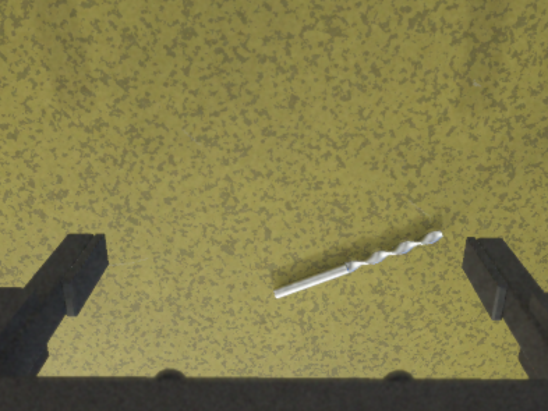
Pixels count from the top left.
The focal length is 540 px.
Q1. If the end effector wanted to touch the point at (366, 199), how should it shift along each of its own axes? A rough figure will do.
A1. right: 1 inch, up: 0 inches, forward: 1 inch

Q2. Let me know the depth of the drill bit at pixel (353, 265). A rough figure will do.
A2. around 6 inches

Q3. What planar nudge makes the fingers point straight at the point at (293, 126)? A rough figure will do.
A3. right: 0 inches, up: 1 inch

